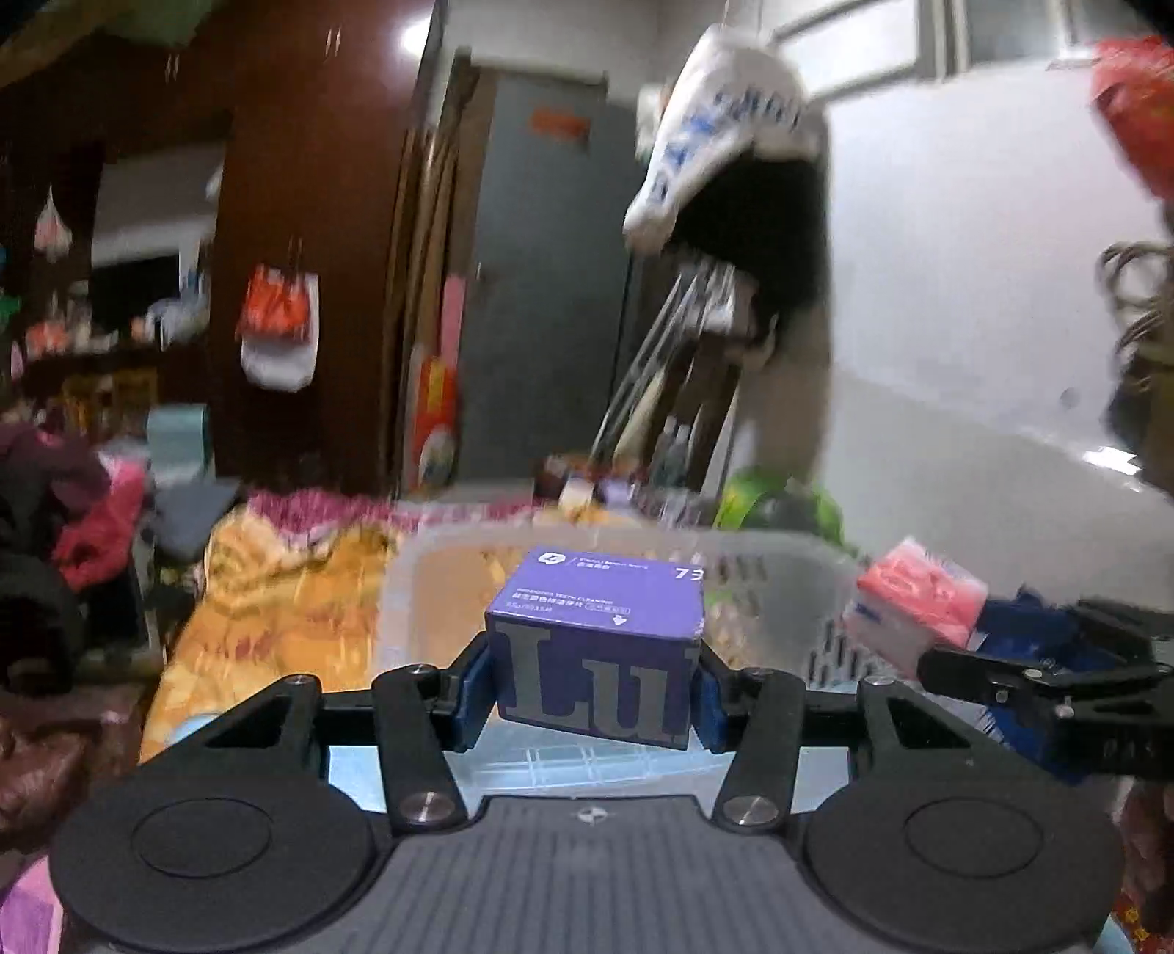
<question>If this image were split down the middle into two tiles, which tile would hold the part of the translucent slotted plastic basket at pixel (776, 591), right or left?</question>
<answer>Right</answer>
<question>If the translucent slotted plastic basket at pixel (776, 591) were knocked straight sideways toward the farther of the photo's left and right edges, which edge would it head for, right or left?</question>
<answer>Left</answer>
